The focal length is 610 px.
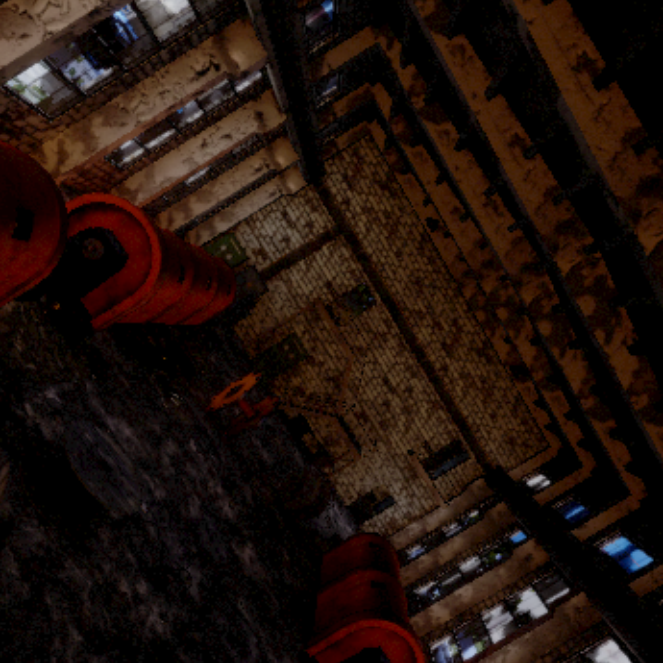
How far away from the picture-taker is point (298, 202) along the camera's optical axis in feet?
97.3

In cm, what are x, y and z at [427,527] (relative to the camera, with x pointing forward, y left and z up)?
(2899, -477, -973)

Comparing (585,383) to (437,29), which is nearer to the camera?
(437,29)

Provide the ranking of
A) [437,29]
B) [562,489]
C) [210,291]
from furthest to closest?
1. [562,489]
2. [210,291]
3. [437,29]

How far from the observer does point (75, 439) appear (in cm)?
873

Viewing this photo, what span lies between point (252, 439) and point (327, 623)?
771cm

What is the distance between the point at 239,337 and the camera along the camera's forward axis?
28460 millimetres

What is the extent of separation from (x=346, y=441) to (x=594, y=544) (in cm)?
1112

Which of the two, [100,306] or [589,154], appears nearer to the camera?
[589,154]

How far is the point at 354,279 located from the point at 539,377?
984 cm

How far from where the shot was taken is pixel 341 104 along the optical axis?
980 inches

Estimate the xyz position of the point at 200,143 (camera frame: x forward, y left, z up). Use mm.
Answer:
(20529, 3961, 5669)

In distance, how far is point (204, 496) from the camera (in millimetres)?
13773

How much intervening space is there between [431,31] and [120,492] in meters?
12.9

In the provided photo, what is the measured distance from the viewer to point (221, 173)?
2501cm

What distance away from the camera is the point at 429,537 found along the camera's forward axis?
28.5 metres

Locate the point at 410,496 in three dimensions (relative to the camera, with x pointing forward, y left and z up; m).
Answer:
(29.42, -3.94, -8.28)

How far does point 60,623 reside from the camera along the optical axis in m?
7.13

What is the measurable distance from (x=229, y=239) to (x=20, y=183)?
68.0 feet

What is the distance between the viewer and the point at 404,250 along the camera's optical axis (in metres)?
29.5

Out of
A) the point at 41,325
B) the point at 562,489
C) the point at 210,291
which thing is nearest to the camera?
the point at 41,325

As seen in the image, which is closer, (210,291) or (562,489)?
(210,291)

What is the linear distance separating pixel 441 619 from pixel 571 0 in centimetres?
1818
